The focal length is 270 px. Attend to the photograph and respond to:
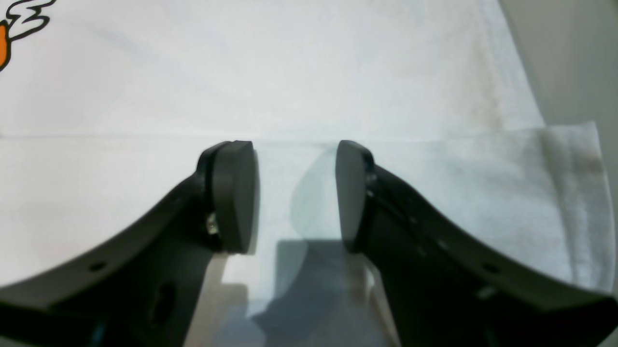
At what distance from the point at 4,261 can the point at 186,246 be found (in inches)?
3.90

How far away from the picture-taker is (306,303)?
0.11 metres

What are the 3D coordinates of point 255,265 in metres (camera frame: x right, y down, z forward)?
(-0.022, 0.038, 0.110)

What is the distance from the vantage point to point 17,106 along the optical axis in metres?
0.14

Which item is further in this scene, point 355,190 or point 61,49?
point 61,49

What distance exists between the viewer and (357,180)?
9.0 centimetres

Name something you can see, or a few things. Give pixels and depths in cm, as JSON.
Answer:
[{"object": "white cloth", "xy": [290, 73], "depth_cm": 14.8}]

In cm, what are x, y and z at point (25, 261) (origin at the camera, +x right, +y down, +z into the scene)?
(-11.9, 3.7, 10.9)

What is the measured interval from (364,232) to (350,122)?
0.07 meters

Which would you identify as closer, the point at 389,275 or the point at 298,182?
the point at 389,275

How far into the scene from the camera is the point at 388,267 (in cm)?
8.0

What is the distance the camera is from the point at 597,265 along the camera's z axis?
109mm

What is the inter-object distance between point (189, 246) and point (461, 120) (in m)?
0.15

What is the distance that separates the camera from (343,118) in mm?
142

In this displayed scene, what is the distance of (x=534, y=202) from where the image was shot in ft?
0.39

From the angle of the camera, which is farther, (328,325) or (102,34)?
(102,34)

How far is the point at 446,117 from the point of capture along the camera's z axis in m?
0.15

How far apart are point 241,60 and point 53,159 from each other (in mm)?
106
